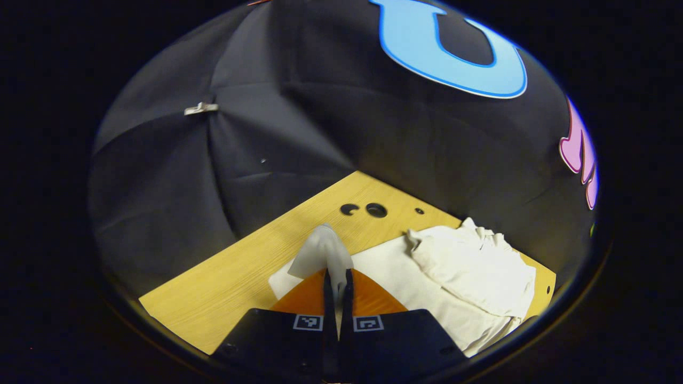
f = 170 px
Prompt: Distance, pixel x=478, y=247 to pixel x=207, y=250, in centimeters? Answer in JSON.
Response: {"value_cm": 94.3}

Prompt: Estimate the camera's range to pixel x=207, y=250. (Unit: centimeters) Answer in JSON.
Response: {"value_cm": 53.5}

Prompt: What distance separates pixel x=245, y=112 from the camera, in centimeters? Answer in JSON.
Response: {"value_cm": 38.6}

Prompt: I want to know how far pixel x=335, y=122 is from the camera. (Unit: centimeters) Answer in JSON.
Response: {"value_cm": 38.6}

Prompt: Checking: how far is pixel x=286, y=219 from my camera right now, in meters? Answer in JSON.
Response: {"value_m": 0.341}

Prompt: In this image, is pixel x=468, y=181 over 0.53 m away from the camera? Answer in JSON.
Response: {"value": false}

